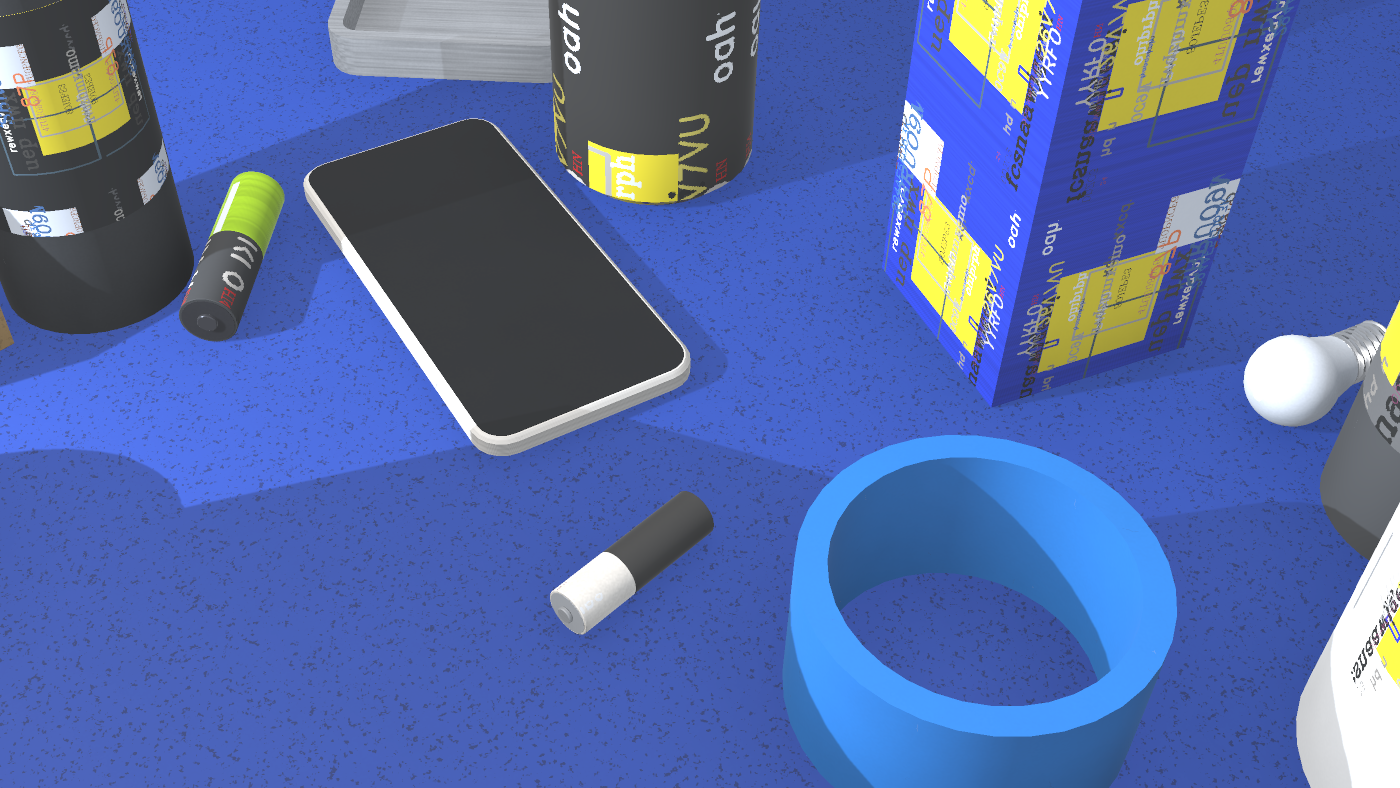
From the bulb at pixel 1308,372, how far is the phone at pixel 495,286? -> approximately 9.9 inches
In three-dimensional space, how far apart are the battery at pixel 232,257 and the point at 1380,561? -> approximately 13.6 inches
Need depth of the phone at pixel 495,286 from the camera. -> approximately 20.1 inches
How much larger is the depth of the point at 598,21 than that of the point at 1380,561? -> approximately 5.4 inches
